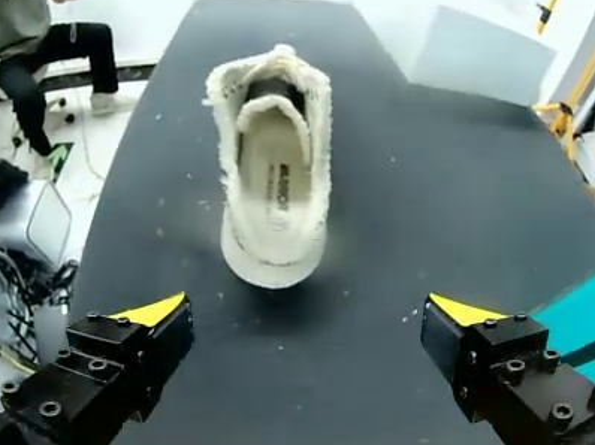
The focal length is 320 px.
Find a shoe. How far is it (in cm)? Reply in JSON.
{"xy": [272, 172], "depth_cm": 26.6}
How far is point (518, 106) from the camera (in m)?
0.50
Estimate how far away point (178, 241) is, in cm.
23.3
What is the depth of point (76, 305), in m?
0.18
